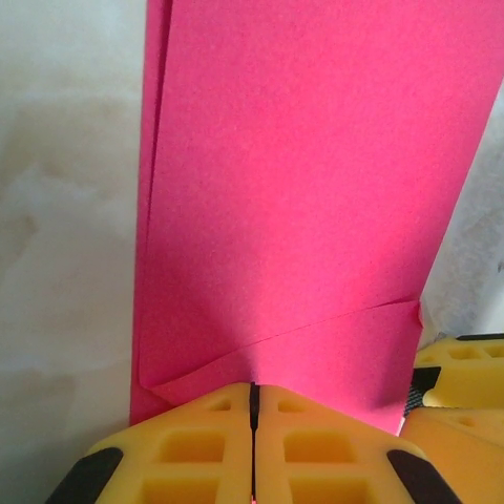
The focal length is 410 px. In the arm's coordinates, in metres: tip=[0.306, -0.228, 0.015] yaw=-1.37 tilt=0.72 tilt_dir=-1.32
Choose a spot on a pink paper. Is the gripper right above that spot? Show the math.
Pink paper: pixel (322, 123)
Going straight down, the gripper lands at: (247, 399)
Error right in the picture ≈ 0.017 m
Error up in the picture ≈ 0.060 m
Picture right, in the arm's axes = (cos(yaw), sin(yaw)) = (cos(-1.37), sin(-1.37)) = (0.199, -0.980)
Picture up, in the arm's axes = (-sin(yaw), cos(yaw)) = (0.980, 0.199)
Move = error right × picture right + error up × picture up = 0.017 × (0.199, -0.980) + 0.060 × (0.980, 0.199) = (0.062, -0.005) m
New position = tip + move = (0.306, -0.228) + (0.062, -0.005) = (0.368, -0.233) m
Length of the move = √(0.062² + (-0.005)²) = 0.062 m
Lined up (within 0.02 m)? 0.062 ≥ 0.02, so no
